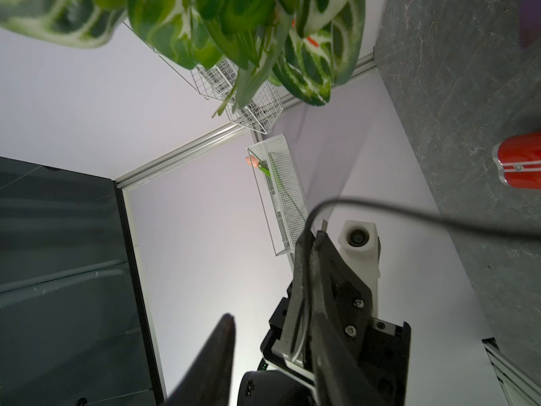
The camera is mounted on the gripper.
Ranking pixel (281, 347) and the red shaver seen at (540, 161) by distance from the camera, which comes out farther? The farther one is the red shaver seen at (540, 161).
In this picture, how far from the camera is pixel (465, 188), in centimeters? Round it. 40 cm or so.
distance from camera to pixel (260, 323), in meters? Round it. Somewhere near 0.70 m.
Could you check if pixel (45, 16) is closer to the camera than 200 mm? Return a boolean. true
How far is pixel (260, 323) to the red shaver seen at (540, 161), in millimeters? Approximately 678 mm.
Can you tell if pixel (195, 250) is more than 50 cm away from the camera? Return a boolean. true
